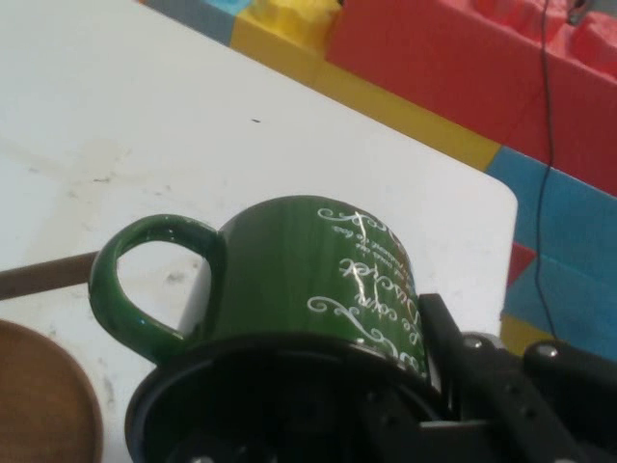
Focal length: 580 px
Relative to the camera, pixel (67,261) sits at a depth of nineteen centimetres.
Between pixel (251,353) and pixel (511,323), the greater distance from the camera belongs to pixel (511,323).
Relative to the camera, pixel (289,251) sits at a depth of fifteen centimetres.
Seen from the camera, pixel (133,157) lies at a depth of forty-six centimetres.
The photo places pixel (358,118) at a depth of sixty-one centimetres.
From the viewpoint of this photo, pixel (13,446) is twenty-eight centimetres away.
